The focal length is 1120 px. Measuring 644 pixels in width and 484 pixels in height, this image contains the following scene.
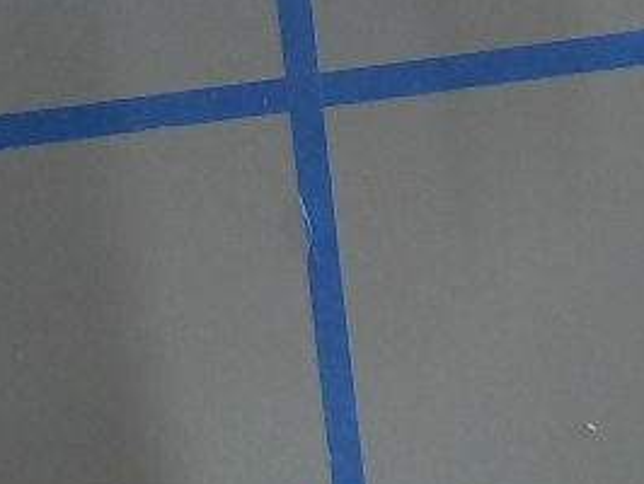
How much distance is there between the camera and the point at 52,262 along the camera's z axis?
1.090 ft

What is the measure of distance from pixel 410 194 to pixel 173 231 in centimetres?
7.1

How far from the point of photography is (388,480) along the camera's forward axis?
33.8cm

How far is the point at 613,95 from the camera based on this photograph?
0.333 m

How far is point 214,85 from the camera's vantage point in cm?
33.1

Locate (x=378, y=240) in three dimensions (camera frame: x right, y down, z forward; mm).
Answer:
(17, 0, 334)

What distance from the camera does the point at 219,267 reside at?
33.3cm

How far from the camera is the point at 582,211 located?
1.098ft

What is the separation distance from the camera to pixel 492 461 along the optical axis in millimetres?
338

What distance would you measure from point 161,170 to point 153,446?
0.084m

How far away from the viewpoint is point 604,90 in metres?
0.333

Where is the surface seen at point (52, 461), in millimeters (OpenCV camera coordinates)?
(-83, 67, 335)

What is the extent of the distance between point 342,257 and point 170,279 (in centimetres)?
5.2

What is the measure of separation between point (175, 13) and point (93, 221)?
0.066 m

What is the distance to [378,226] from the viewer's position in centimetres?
33.4

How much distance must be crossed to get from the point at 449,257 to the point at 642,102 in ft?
0.234

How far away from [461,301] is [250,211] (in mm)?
68

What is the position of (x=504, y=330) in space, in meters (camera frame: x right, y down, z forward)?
(0.054, 0.027, 0.336)
